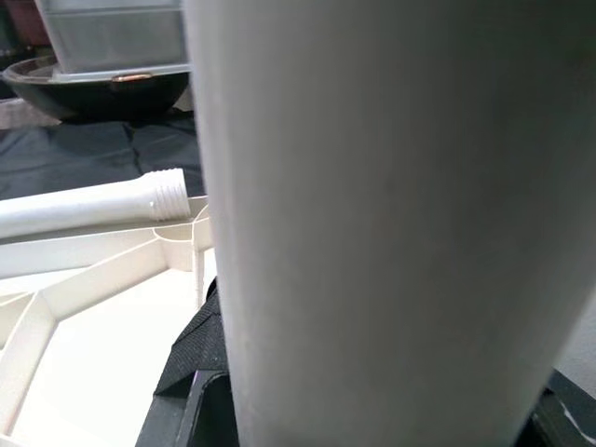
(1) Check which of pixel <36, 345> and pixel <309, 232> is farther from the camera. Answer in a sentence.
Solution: I'd go with pixel <36, 345>.
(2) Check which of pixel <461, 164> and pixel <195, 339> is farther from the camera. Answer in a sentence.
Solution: I'd go with pixel <195, 339>.
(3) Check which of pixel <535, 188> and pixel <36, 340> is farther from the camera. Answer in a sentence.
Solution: I'd go with pixel <36, 340>.
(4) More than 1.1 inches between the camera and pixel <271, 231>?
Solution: yes
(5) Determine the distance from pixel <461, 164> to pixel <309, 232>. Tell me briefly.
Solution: Around 0.7 inches.
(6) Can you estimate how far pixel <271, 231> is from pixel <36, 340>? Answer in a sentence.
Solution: I'd say 7.9 inches.
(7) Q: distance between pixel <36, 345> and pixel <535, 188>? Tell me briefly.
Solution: About 8.9 inches.
